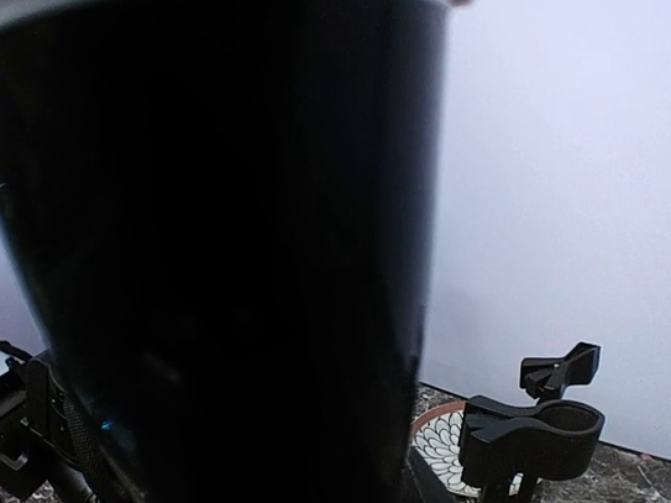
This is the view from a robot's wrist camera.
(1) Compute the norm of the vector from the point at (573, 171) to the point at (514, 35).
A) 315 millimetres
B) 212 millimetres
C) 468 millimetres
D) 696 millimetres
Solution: B
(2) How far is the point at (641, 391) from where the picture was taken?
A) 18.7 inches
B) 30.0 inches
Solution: A
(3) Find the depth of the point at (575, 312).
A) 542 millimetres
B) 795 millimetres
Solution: A
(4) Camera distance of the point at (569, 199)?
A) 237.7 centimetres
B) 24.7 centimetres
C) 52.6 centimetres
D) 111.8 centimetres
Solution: C
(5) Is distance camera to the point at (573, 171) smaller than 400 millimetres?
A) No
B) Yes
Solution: A
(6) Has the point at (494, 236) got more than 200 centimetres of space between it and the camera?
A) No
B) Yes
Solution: A
